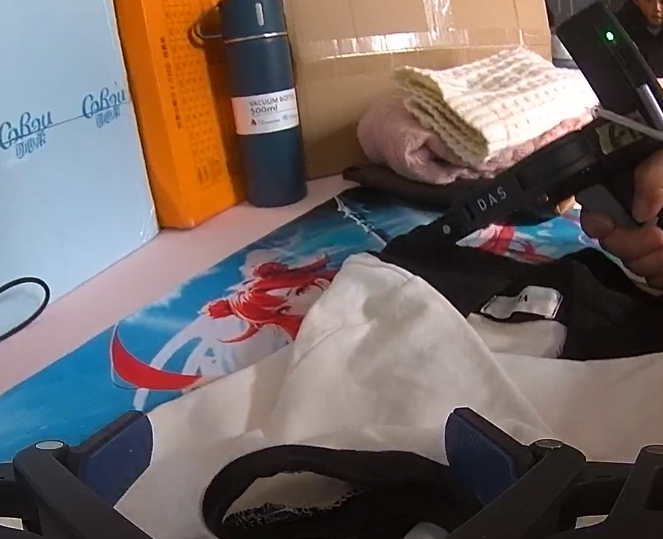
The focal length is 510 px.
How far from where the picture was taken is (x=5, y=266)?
0.334m

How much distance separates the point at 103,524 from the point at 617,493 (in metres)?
0.090

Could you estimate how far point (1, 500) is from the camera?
7.4 centimetres

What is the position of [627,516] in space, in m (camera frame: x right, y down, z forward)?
(0.047, 0.037, 0.063)

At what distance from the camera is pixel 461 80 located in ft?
1.383

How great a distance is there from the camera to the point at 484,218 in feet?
0.885

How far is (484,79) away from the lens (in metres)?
0.434

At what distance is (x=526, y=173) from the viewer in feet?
0.840

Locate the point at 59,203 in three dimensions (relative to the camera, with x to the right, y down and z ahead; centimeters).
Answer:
(-22.2, -5.6, 37.4)

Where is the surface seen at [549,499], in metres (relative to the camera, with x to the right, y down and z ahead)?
(0.037, 0.038, 0.074)

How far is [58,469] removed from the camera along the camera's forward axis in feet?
0.264

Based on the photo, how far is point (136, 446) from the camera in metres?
0.121

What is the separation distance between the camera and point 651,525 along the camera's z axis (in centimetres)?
5.9
